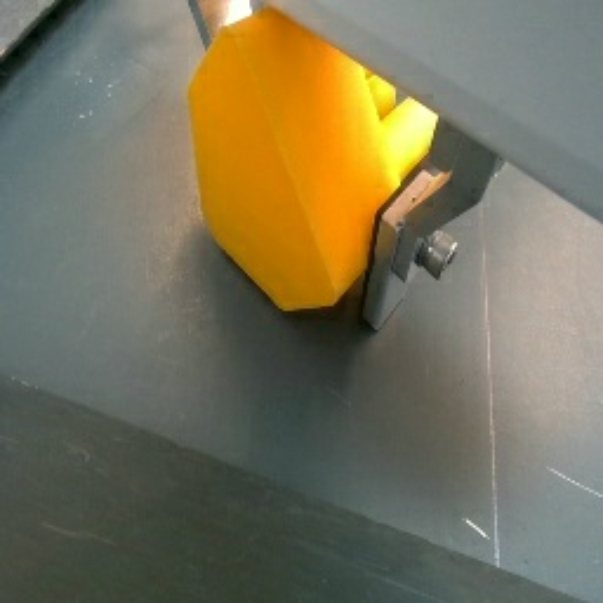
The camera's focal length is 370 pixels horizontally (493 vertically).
> Point [323, 368] and point [517, 201]: which of them is farther from the lens?
point [517, 201]
> Point [326, 67] closer than point [401, 45]? Return a boolean.
false
> Please tell me the depth of point [385, 491] as seen from the camera. Use centimetres.
10.9
> Point [220, 213] — depth, in centimetres?
14.0
> What distance separates point [109, 60] from the camera, in centimetres?
21.1
